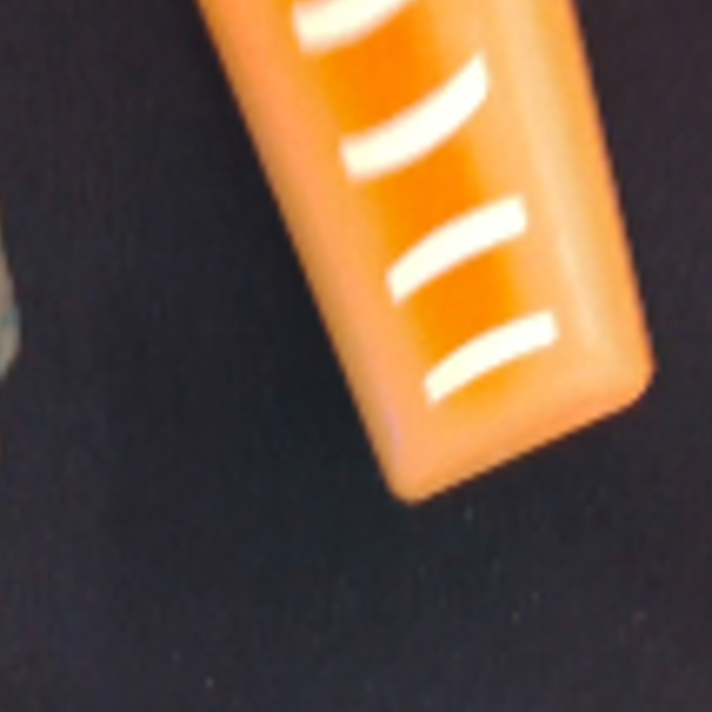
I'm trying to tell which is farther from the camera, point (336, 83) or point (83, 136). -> point (83, 136)
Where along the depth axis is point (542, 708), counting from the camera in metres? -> 0.177
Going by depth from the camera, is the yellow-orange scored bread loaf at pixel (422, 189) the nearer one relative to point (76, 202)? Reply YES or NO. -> YES
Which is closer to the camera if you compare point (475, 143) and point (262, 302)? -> point (475, 143)
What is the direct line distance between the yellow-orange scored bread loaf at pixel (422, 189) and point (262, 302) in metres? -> 0.042
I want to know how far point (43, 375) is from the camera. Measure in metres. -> 0.142
